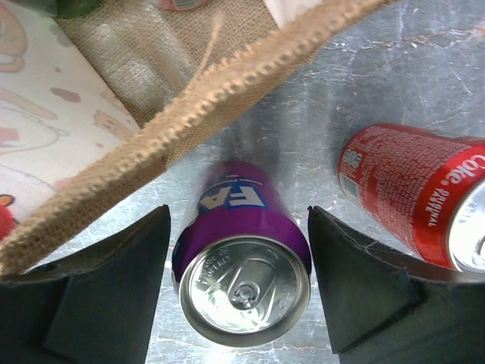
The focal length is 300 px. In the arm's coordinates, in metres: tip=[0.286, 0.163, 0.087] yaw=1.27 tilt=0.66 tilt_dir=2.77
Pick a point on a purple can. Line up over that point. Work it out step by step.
Purple can: pixel (243, 258)
Going straight down, the gripper lands at: (239, 216)
Offset right in the picture ≈ 0.000 m
Offset up in the picture ≈ -0.002 m
Picture right, in the arm's axes = (cos(yaw), sin(yaw)) = (cos(1.27), sin(1.27)) = (0.296, 0.955)
Picture up, in the arm's axes = (-sin(yaw), cos(yaw)) = (-0.955, 0.296)
Move = offset right * picture right + offset up * picture up = 0.000 * (0.296, 0.955) + (-0.002) * (-0.955, 0.296) = (0.002, -0.001) m
Goal = tip + move = (0.286, 0.163) + (0.002, -0.001) = (0.288, 0.162) m
Distance to move = sqrt(0.002^2 + (-0.001)^2) = 0.002 m
Already lined up (within 0.02 m)? 0.002 < 0.02, so yes
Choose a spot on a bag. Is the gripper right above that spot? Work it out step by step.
Bag: pixel (189, 106)
Going straight down, the gripper lands at: (239, 216)
Offset right in the picture ≈ -0.014 m
Offset up in the picture ≈ 0.053 m
Picture right, in the arm's axes = (cos(yaw), sin(yaw)) = (cos(1.27), sin(1.27)) = (0.296, 0.955)
Picture up, in the arm's axes = (-sin(yaw), cos(yaw)) = (-0.955, 0.296)
Move = offset right * picture right + offset up * picture up = -0.014 * (0.296, 0.955) + 0.053 * (-0.955, 0.296) = (-0.055, 0.002) m
Goal = tip + move = (0.286, 0.163) + (-0.055, 0.002) = (0.231, 0.165) m
Distance to move = sqrt((-0.055)^2 + 0.002^2) = 0.055 m
Lined up (within 0.02 m)? 0.055 >= 0.02, so no
